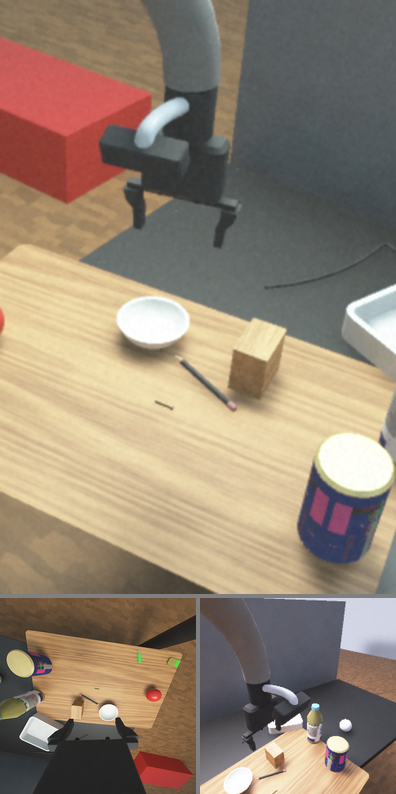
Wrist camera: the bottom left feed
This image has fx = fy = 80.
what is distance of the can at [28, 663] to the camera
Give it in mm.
That's 226 mm.
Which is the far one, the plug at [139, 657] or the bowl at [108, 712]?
The bowl sits farther back.
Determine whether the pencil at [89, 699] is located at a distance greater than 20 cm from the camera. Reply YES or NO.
YES.
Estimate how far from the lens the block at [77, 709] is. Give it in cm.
About 33.0 cm.
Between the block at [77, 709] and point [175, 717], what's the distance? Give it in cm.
It comes to 158.7 cm.
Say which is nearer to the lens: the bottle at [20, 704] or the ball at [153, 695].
The bottle is the nearer one.
